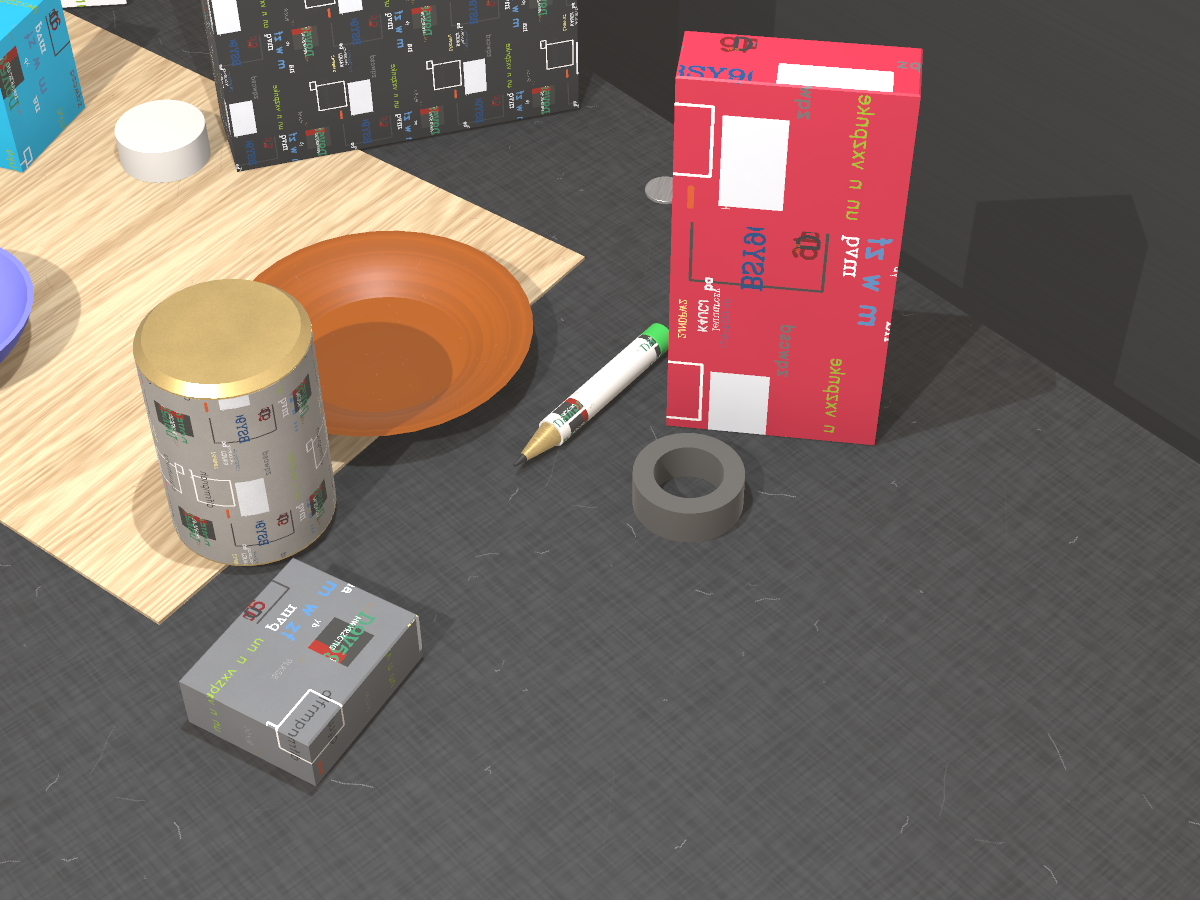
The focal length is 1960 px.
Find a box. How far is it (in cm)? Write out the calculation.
Pixel: (302, 670)
Edges: (237, 745), (364, 591)
Apparent span = √((364 - 237)² + (745 - 591)²) = 200 px
Real span ≈ 8.2 cm
Distance = focal length · real span / apparent span = 1960 · 8.2 / 200 = 80.4 cm
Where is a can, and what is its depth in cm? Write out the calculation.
Pixel: (237, 420)
Edges: (208, 281), (274, 561)
Apparent span = √((274 - 208)² + (561 - 281)²) = 288 px
Real span ≈ 12.6 cm
Distance = focal length · real span / apparent span = 1960 · 12.6 / 288 = 85.8 cm
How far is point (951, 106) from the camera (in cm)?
127.2
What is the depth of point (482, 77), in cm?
107.6
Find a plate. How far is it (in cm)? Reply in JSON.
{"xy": [405, 327], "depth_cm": 97.3}
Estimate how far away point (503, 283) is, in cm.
97.4
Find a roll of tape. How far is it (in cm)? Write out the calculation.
Pixel: (688, 511)
Edges: (632, 487), (743, 487)
Apparent span = 743 - 632 = 111 px
Real span ≈ 5.0 cm
Distance = focal length · real span / apparent span = 1960 · 5.0 / 111 = 88.3 cm
